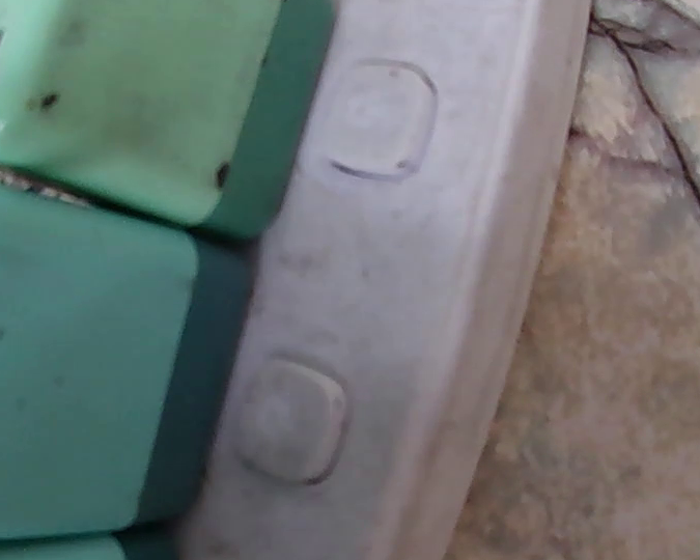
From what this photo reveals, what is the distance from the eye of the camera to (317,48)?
0.093 metres

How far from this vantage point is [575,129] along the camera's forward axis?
0.109m

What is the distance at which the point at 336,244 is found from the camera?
9.0cm

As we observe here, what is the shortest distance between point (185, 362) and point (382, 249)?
0.028 m

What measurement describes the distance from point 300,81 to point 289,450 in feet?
0.160

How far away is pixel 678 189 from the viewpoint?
9.9 centimetres

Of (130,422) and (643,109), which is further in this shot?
(643,109)

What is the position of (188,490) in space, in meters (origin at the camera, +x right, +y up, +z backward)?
(-0.022, -0.029, -0.091)

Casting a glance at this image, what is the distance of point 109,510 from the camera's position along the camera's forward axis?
0.259 feet

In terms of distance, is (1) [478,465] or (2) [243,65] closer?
(2) [243,65]

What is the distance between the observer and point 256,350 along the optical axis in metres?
0.093

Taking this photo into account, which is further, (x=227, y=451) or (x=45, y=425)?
(x=227, y=451)

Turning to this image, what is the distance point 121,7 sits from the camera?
0.218ft

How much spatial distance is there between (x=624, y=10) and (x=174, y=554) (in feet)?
0.375

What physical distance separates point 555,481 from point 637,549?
0.68 inches

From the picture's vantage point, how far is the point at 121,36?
0.221 feet

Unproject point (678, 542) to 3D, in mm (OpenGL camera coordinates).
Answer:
(50, -38, -90)

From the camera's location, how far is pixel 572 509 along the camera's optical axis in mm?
99

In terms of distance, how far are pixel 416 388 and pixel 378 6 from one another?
5.3cm

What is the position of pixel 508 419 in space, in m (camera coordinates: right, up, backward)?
(0.025, -0.022, -0.107)
